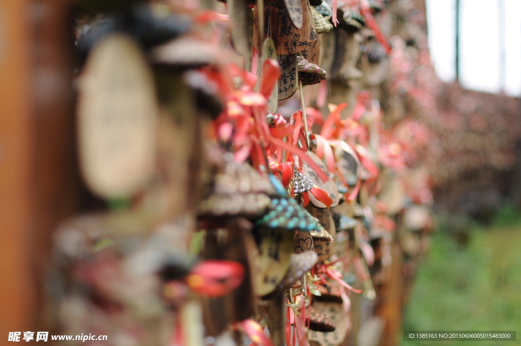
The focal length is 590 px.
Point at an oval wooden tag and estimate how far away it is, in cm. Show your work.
Location: (116, 118)
Endpoints: (116, 196), (117, 34)
Size in pixels = sqrt((117 - 116)^2 + (196 - 34)^2) = 162 px
Actual size ≈ 10.5 cm
Depth = focal length * actual size / size in pixels = 590 * 10.5 / 162 = 38.2 cm
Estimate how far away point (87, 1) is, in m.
0.388
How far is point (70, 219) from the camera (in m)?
0.397
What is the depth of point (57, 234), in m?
0.393
